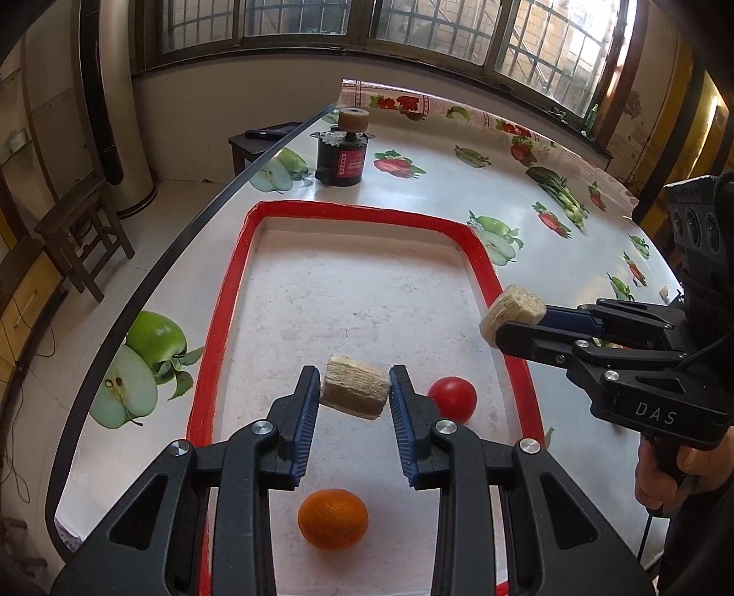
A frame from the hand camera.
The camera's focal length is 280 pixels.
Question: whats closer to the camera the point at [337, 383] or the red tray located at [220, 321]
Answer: the point at [337, 383]

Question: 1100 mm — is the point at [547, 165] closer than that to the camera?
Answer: yes

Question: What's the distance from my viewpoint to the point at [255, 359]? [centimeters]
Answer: around 18 cm

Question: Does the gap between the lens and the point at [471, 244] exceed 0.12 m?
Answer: yes

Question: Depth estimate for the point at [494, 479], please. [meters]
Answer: around 0.06 m

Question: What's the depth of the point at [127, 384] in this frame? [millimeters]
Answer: around 136 mm

